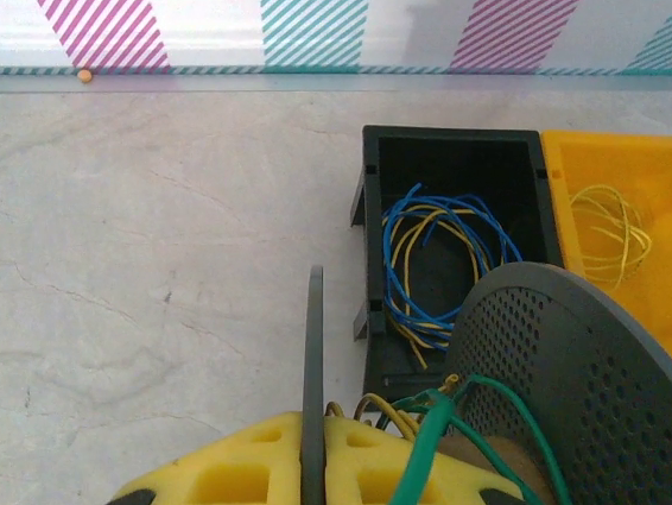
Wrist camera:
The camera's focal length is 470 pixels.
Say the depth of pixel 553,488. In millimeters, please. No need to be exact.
About 119mm from the camera.
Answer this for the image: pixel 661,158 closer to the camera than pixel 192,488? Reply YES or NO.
NO
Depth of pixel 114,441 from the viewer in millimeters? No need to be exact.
Close to 298mm.
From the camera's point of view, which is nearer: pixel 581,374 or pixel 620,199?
Pixel 581,374, by the look of it.
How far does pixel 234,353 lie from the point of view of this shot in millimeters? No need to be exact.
Close to 327mm.
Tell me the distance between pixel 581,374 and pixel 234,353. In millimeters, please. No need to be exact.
Just about 255mm.
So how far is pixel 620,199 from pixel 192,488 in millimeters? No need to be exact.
Roughly 373mm.
